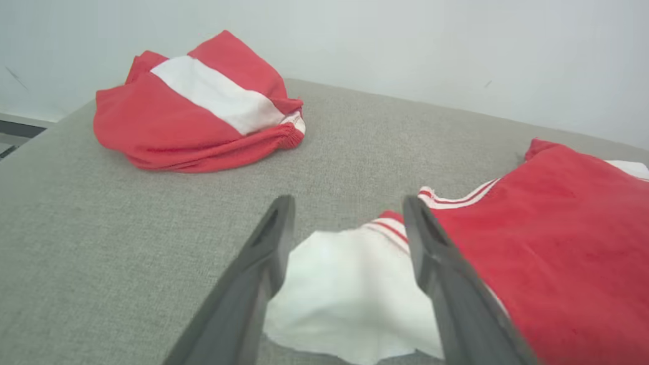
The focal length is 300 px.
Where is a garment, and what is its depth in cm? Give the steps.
Position in the image: (200, 115)
Opposite edges: (95, 134), (284, 85)
Span in pixels = √((284 − 95)² + (134 − 85)²) = 195 px
Real span ≈ 17.0 cm
Distance = focal length × real span ÷ span in pixels = 300 × 17.0 ÷ 195 = 26.2 cm
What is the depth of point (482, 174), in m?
0.300
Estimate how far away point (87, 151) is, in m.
0.267
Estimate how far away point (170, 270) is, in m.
0.190
